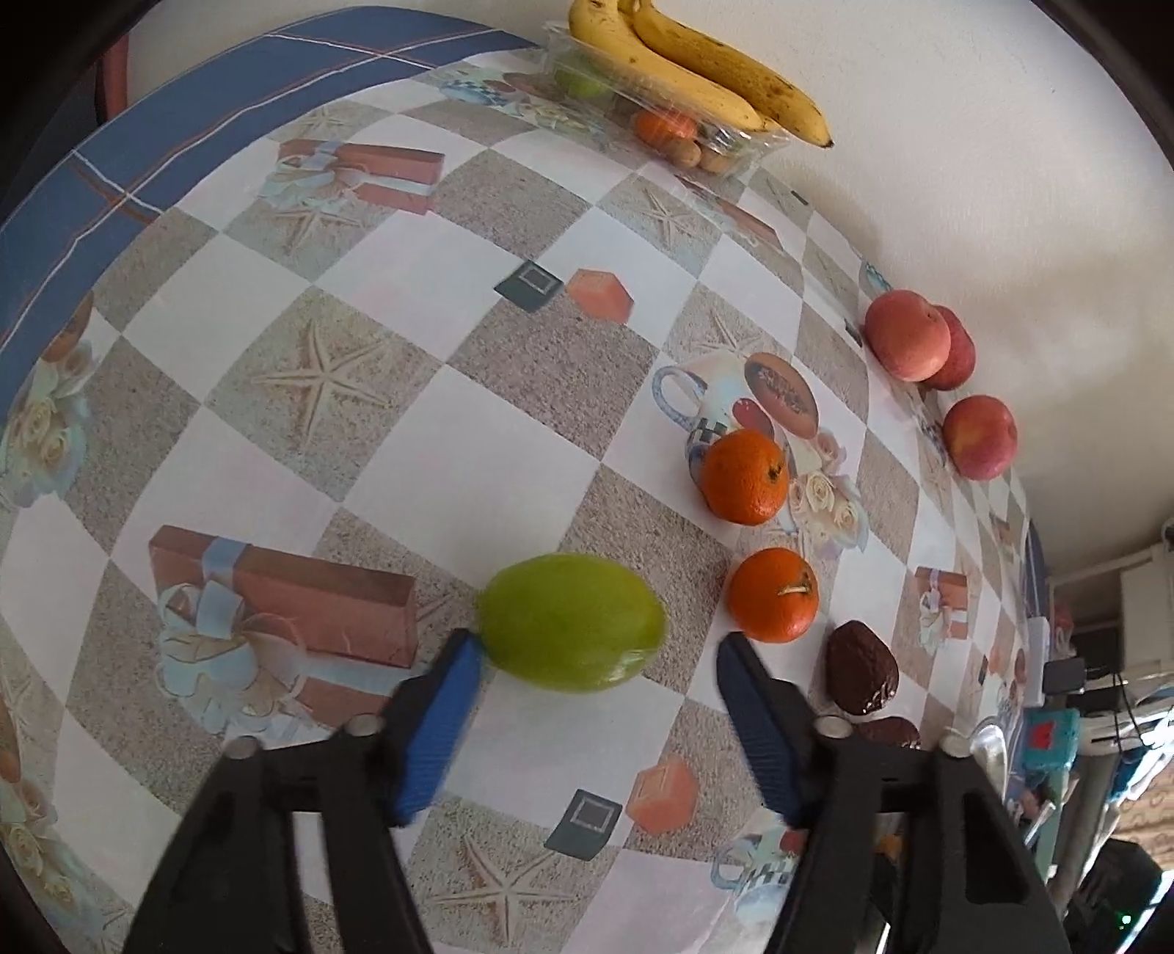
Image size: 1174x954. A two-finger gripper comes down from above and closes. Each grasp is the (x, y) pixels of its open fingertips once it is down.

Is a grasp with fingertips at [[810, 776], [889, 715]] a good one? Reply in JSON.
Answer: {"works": false, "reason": "misses"}

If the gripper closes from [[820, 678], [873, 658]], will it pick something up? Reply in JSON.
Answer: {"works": true}

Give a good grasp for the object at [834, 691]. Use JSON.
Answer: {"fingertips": [[838, 589], [845, 744]]}

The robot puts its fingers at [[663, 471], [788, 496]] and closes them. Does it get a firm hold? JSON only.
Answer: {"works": true}

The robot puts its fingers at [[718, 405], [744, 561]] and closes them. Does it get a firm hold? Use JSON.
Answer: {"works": false, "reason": "blocked"}

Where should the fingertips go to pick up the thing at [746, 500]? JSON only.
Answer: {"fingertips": [[663, 464], [787, 503]]}

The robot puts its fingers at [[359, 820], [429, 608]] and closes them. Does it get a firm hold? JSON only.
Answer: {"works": false, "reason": "misses"}

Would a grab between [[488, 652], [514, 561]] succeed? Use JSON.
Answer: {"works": false, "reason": "too_narrow"}

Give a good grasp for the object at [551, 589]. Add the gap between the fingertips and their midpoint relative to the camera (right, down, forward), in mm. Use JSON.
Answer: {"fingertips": [[550, 721], [561, 526]], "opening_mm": 59, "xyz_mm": [-12, 32, 131]}

